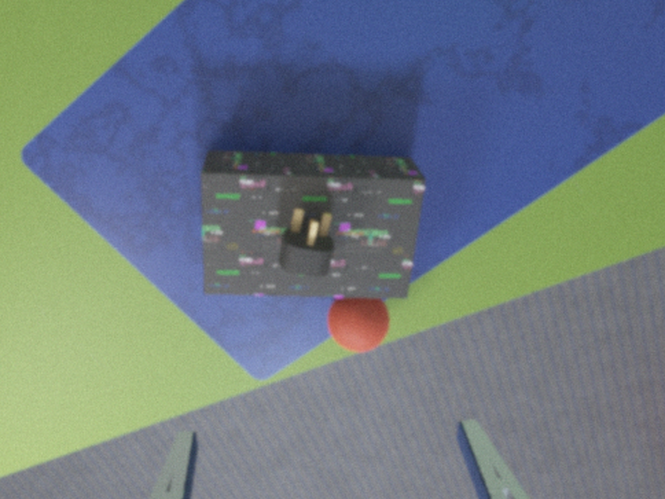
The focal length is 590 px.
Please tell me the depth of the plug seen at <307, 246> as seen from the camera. 43.5 cm
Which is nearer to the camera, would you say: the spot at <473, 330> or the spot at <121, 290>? the spot at <121, 290>
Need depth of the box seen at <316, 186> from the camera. 44.8 cm
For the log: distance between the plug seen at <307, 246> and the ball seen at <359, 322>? 10.9 cm
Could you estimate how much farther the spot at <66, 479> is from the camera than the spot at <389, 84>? 115.8 cm
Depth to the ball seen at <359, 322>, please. 51.1 cm
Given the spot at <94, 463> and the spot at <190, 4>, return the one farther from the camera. the spot at <94, 463>
